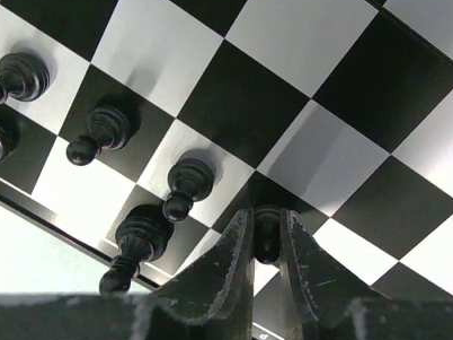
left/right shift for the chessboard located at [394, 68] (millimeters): 37 right
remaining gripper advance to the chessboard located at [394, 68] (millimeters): 21
